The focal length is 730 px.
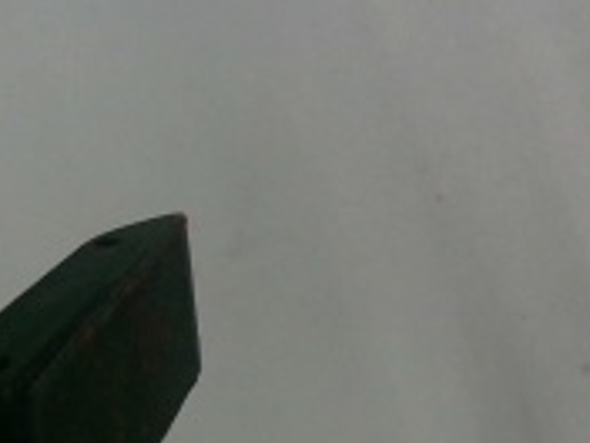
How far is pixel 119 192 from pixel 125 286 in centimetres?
13.9

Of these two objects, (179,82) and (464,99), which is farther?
(179,82)

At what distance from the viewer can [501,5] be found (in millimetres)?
187

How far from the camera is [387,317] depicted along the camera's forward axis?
19.6 centimetres

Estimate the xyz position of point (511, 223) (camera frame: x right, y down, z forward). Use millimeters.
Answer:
(57, 0, 187)

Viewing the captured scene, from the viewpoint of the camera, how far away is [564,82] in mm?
183

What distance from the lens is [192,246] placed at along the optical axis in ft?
0.690

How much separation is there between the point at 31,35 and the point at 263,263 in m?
0.093

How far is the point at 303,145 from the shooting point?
0.662 ft

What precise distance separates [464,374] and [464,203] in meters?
0.046

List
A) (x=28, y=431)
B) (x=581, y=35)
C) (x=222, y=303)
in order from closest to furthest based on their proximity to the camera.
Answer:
(x=28, y=431), (x=581, y=35), (x=222, y=303)

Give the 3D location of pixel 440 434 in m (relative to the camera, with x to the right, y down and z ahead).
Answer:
(0.039, 0.057, 0.192)

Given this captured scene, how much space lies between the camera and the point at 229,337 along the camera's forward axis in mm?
208

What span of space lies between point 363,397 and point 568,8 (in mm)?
118

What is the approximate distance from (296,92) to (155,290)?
124 millimetres

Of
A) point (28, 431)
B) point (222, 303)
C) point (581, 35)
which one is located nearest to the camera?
point (28, 431)

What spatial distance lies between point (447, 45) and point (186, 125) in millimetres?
76

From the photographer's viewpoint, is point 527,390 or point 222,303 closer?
point 527,390

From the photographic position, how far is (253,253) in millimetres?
206

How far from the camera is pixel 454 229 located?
0.627 feet

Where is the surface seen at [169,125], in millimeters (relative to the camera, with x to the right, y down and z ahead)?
(-34, -27, 212)

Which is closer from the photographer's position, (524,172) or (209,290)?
(524,172)

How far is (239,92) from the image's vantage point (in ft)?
0.677
